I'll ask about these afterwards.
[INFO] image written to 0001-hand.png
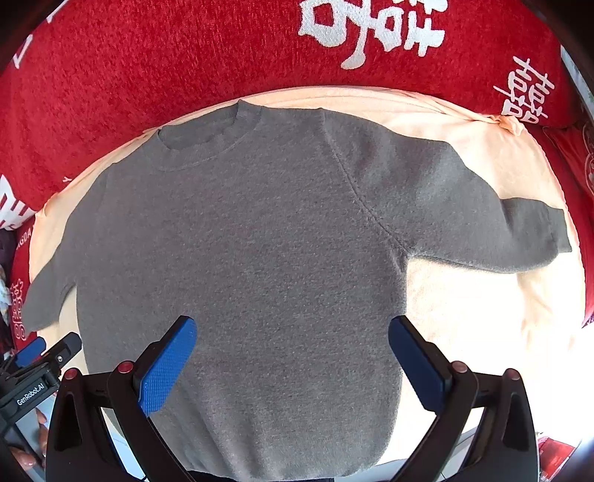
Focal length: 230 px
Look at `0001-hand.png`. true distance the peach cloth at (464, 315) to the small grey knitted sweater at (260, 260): 23.3 centimetres
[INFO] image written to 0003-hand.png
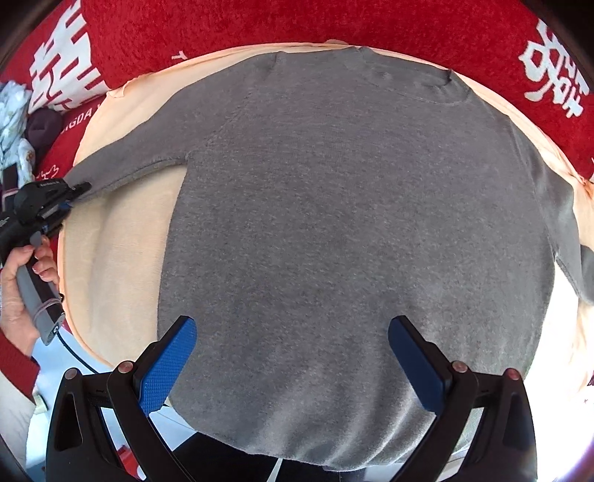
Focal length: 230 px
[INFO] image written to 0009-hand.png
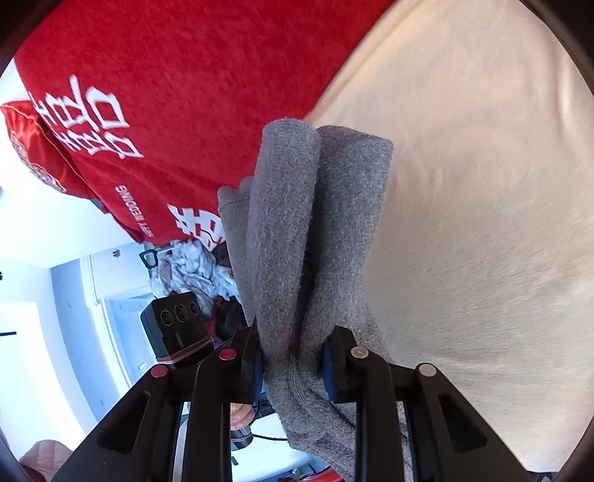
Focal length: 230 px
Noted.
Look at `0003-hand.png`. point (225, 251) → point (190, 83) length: 28.4 centimetres
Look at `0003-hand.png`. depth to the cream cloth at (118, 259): 23.0 centimetres
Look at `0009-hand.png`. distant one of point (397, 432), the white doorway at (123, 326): the white doorway at (123, 326)
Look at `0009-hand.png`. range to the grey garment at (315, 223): 9.2 centimetres
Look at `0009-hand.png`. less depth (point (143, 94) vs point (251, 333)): point (251, 333)
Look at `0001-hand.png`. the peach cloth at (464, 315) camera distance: 19.7 centimetres
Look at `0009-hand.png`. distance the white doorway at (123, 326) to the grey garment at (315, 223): 427.4 centimetres
